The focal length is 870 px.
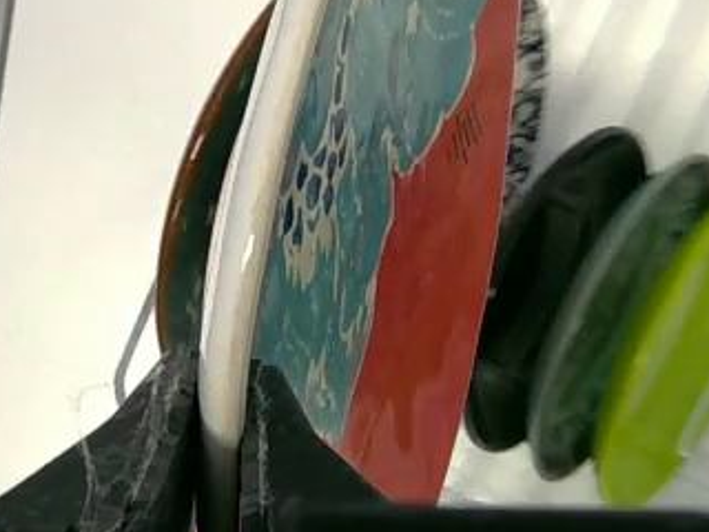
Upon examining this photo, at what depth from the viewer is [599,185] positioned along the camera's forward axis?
0.352 metres

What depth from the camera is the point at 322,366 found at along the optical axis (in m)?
0.185

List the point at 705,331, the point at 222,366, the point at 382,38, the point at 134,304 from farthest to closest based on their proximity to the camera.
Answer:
the point at 134,304 → the point at 705,331 → the point at 382,38 → the point at 222,366

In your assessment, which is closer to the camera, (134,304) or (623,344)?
(623,344)

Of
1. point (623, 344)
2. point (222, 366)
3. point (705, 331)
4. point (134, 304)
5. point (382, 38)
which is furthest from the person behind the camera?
point (134, 304)

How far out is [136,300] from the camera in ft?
1.740

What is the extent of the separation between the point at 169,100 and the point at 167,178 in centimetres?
4.9

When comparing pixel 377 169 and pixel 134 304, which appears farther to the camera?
pixel 134 304

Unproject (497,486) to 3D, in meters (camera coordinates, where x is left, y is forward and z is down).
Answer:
(-0.074, 0.466, 0.116)

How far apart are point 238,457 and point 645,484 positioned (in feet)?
1.051

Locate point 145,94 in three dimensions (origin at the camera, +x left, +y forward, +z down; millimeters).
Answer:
(133, 542, -109)

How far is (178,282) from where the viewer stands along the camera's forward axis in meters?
0.316

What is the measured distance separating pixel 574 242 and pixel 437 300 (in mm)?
114

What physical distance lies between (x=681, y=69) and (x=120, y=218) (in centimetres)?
32.9

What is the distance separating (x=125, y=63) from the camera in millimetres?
548

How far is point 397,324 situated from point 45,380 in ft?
1.264

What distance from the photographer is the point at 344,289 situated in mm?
190

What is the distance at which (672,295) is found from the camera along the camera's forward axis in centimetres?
31.7

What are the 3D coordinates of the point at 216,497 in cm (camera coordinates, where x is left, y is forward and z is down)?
(1.4, 8.4, 2.3)

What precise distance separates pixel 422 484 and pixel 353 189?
0.348 ft

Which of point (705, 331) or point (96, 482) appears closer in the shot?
point (96, 482)

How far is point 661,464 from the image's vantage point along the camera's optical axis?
14.97 inches

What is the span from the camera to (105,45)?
55.3cm
